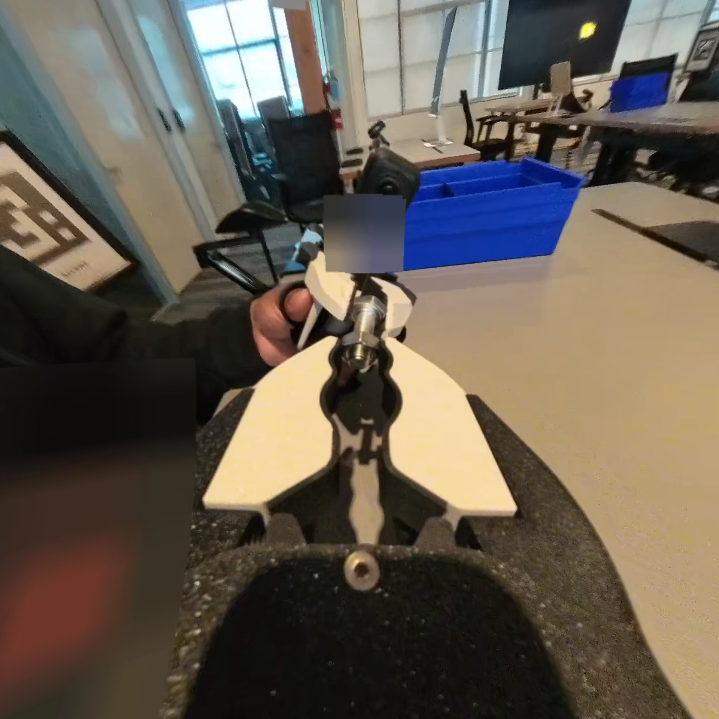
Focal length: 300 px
Prompt: What's the camera depth reading for the spot at 188,150, in m? Reply in plain English.
Response: The estimated depth of the spot at 188,150 from the camera is 2.78 m.

Prompt: What's farther from the viewpoint: the spot at 596,284 or the spot at 155,154? Reply in plain English.
Response: Of the pair the spot at 596,284 and the spot at 155,154, the one farther out is the spot at 155,154.

Prompt: Which is nearer to us in this shot, the spot at 207,28 or the spot at 139,92? Reply in plain English.
Response: Between the spot at 207,28 and the spot at 139,92, the lens is nearest to the spot at 139,92.

Prompt: I'm wondering how far the spot at 596,284 is from the spot at 650,96. Answer in m. Reply in plain English.
Response: The direct distance between the spot at 650,96 and the spot at 596,284 works out to 3.32 m.

Prompt: closest to cam between the spot at 650,96 and the spot at 669,202? Reply in plain English.
Response: Looking at the spot at 650,96 and the spot at 669,202, the camera sits closer to the spot at 669,202.

Prompt: distance from the spot at 188,150 to the spot at 669,202, in m? Reply in plain English.
Response: The direct distance between the spot at 188,150 and the spot at 669,202 works out to 3.50 m.

